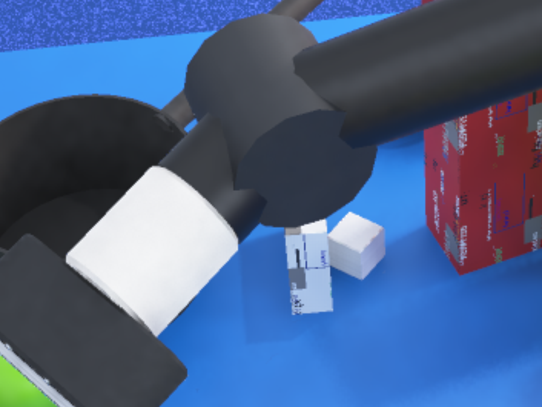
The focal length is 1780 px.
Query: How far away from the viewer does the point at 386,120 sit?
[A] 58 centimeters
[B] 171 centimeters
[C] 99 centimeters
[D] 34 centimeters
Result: [C]
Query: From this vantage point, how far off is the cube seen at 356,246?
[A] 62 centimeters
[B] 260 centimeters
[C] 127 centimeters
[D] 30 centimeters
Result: [C]
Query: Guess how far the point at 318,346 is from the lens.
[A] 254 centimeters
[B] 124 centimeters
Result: [B]
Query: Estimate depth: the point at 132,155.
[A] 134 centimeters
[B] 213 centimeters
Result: [A]
